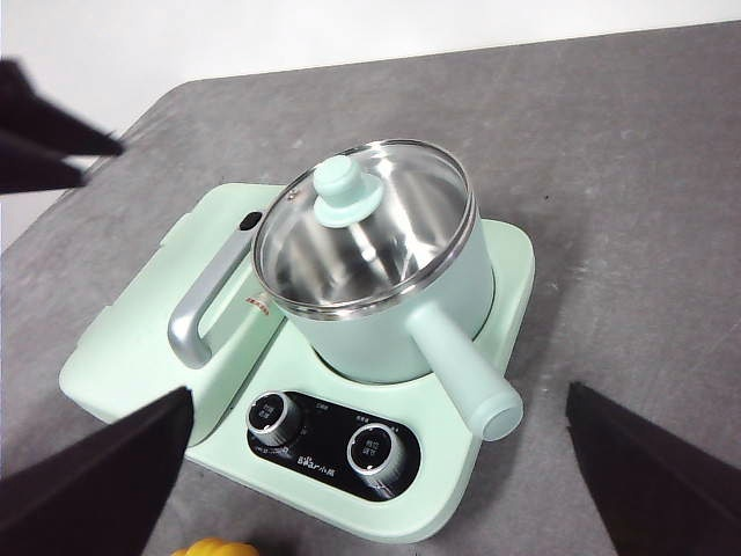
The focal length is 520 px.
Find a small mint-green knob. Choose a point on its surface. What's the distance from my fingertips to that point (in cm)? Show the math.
Where the fingertips would meet: at (383, 401), depth: about 12.3 cm
Small mint-green knob: at (351, 194), depth: about 32.0 cm
Forward = object depth - fingertip depth = 32.0 - 12.3 = 19.7 cm
Right of the fingertips: about -1.8 cm
Down from the fingertips: about -8.0 cm
Straight-line distance = sqrt(forward^2 + right^2 + down^2) = sqrt(19.7^2 + (-1.8)^2 + (-8.0)^2) = 21.3 cm
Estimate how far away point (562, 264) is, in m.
0.45
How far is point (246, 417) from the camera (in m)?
0.36
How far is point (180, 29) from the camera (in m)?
0.94
